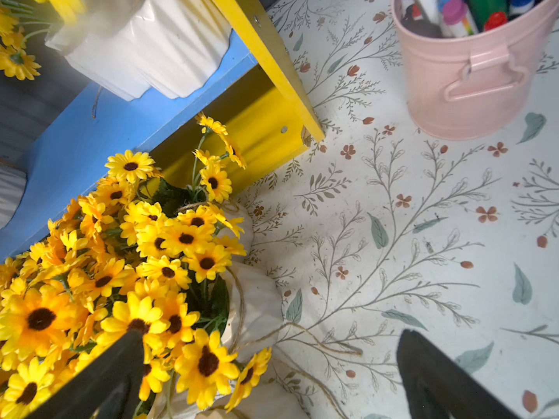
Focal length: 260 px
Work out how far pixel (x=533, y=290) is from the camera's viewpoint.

Along the camera's viewing axis, pixel (x=533, y=290) is 19.4 cm out.

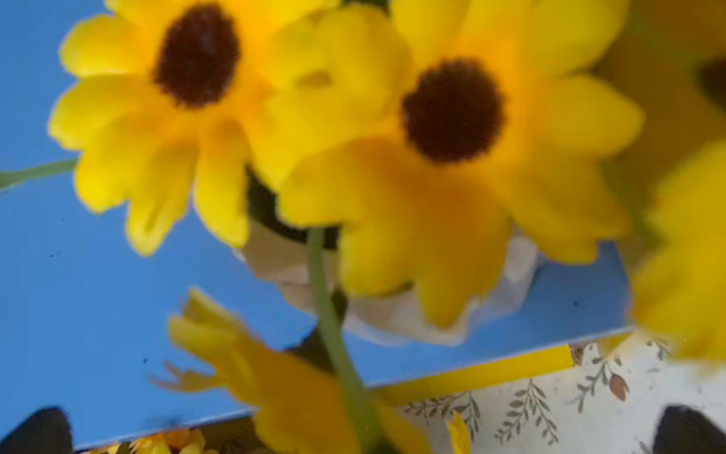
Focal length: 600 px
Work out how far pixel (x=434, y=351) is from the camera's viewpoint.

Along the camera's viewing axis, pixel (x=434, y=351) is 18.6 cm out.

